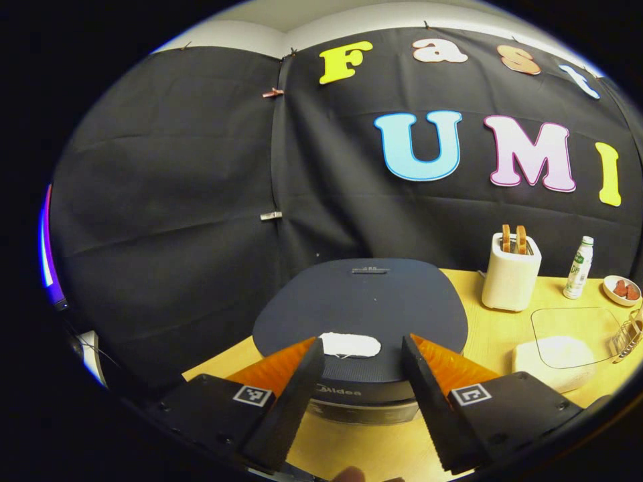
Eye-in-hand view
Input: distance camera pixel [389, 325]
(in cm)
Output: 15.6cm
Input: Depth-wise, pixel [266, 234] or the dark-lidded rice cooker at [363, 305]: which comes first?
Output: the dark-lidded rice cooker at [363, 305]
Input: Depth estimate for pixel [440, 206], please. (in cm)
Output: 66.3cm
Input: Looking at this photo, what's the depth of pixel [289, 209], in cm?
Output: 101.8cm
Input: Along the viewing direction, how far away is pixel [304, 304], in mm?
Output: 205mm
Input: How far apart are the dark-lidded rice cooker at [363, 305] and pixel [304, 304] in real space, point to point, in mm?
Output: 58mm
